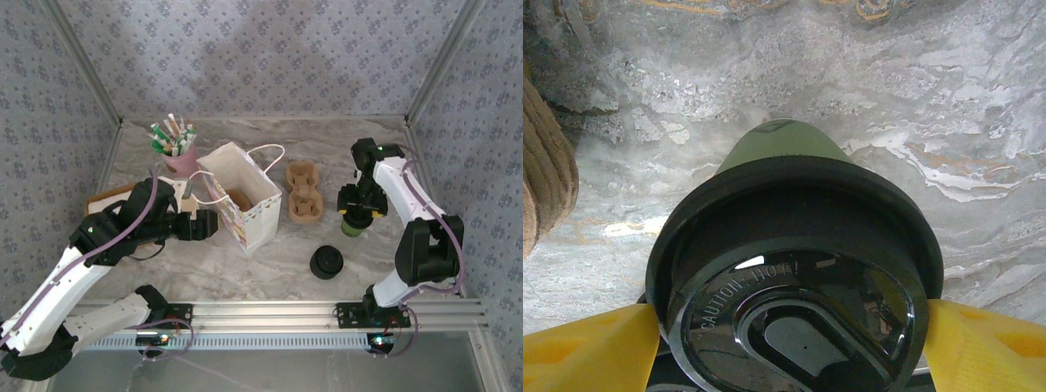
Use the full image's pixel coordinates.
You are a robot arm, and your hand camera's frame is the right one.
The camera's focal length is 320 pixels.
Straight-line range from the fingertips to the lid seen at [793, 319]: 1.4 centimeters.
